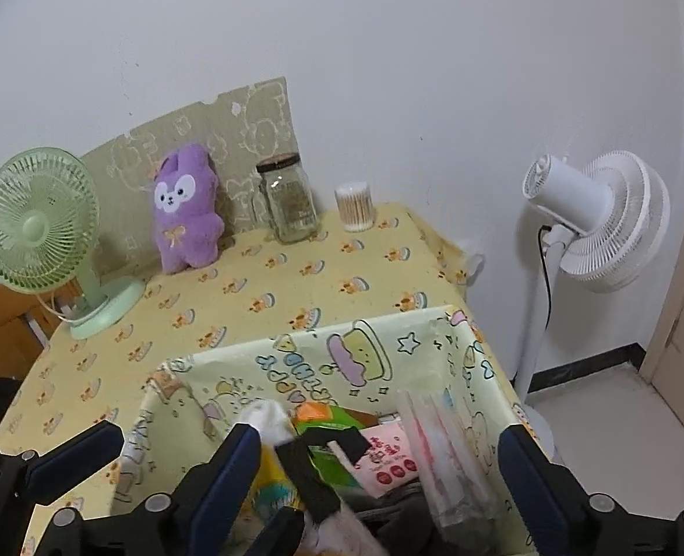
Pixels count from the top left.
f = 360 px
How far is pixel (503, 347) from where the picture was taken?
90.6 cm.

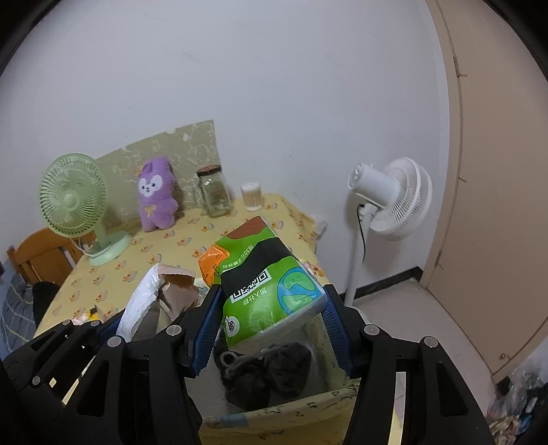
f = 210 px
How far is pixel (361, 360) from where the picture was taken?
6.3 cm.

